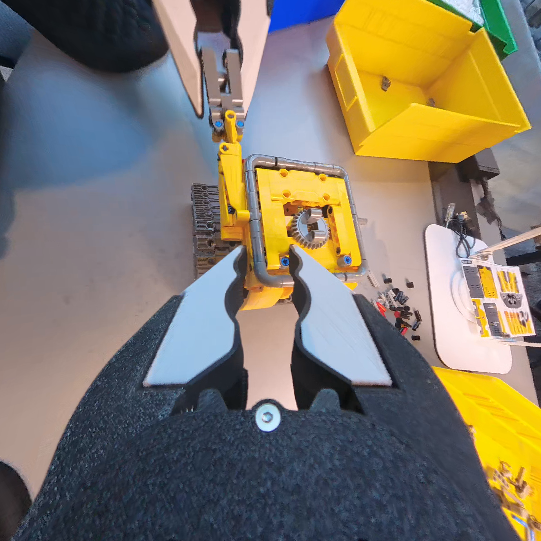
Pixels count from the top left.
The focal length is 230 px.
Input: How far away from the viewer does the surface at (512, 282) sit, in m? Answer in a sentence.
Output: Measured from the camera, the surface at (512, 282) is 0.425 m away.
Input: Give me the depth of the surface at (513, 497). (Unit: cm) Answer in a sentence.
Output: The distance between the lens and the surface at (513, 497) is 29.1 cm.
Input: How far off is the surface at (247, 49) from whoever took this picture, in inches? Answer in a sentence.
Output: The surface at (247, 49) has a depth from the camera of 6.2 in.
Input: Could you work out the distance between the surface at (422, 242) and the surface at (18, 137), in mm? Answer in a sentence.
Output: The real-world distance between the surface at (422, 242) and the surface at (18, 137) is approximately 513 mm.
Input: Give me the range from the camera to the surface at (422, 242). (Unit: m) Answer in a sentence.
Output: The estimated depth of the surface at (422, 242) from the camera is 0.368 m.
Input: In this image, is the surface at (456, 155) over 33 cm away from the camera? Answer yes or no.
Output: Yes
